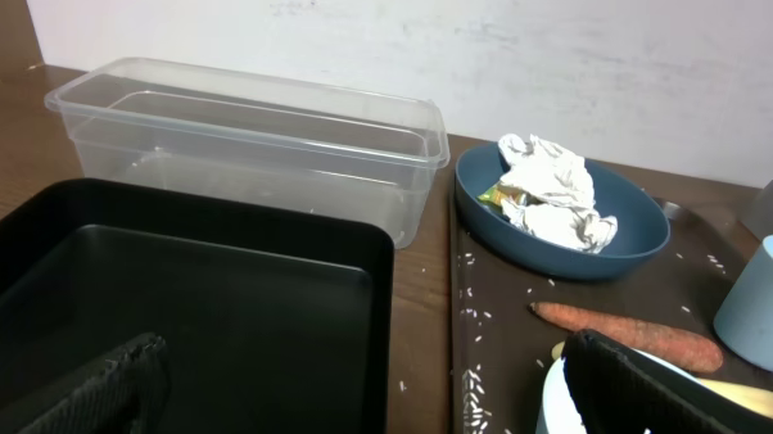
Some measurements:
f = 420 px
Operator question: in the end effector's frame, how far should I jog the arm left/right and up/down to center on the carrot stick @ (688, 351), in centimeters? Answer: right 22.6; down 14.5
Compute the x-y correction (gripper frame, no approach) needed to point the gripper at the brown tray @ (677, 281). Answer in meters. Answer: right 0.293; down 0.162
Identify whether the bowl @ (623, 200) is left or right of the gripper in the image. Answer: right
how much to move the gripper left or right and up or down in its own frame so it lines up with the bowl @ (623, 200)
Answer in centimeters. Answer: right 26.7; down 11.2
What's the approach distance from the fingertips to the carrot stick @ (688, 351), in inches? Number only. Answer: 5.7
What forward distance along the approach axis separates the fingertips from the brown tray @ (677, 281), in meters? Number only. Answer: 0.248
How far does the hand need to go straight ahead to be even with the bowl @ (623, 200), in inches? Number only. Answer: 12.5
